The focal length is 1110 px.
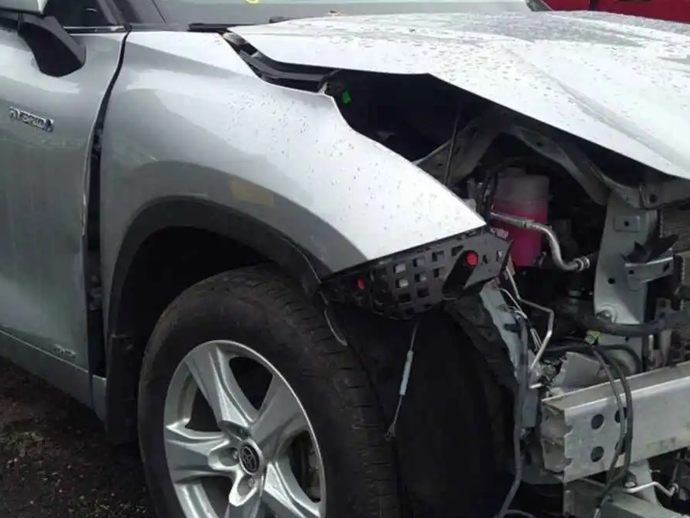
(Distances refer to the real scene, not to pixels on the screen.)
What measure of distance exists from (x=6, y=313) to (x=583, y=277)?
5.41ft

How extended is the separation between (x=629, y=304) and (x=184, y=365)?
101 cm

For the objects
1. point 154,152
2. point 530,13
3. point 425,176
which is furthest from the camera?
point 530,13

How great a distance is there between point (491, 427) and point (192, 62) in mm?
1098

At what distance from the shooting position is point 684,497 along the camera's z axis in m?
2.31

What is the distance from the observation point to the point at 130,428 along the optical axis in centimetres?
286

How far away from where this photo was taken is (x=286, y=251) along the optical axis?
2.23 m

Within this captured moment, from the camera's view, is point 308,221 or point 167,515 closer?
point 308,221

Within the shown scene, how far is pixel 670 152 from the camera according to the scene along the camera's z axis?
2.17 meters

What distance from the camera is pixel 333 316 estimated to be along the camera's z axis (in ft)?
7.29

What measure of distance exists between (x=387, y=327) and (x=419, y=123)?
1.82 feet

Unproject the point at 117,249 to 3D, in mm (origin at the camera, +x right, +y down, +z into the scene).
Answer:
(-550, -25, 2693)

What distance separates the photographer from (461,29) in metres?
2.82

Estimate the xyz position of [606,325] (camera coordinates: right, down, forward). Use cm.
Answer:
(54, 14, 227)

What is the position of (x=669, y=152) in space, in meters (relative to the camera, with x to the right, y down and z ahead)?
(0.64, -0.21, 2.16)

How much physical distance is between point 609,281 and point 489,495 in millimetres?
511

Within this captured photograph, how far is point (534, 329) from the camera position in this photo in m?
2.31

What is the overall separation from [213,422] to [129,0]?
1080mm

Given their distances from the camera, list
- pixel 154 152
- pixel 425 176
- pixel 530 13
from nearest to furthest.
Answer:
pixel 425 176 → pixel 154 152 → pixel 530 13

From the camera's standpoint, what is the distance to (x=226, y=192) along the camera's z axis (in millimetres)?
2368

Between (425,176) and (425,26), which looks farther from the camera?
(425,26)

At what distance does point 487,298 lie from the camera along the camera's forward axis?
6.90 feet
